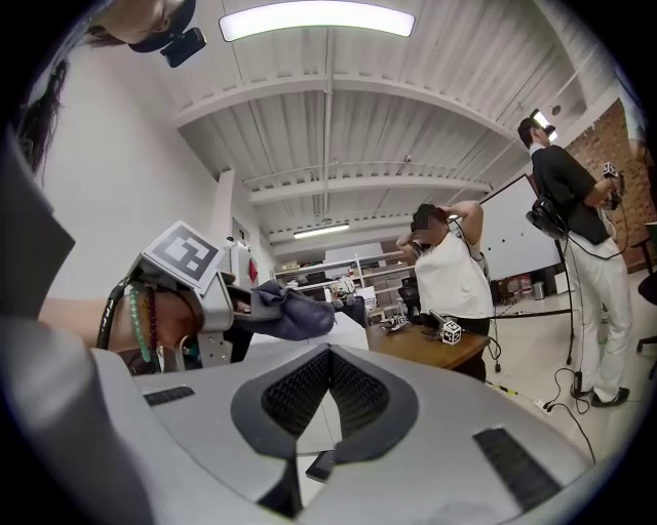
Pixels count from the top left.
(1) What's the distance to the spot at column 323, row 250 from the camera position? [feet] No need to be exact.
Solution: 14 feet
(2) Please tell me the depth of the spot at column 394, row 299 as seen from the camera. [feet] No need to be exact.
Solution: 16 feet
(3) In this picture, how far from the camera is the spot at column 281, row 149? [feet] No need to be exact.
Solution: 5 feet
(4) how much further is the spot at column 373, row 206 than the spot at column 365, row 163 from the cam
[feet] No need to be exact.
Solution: 4 feet
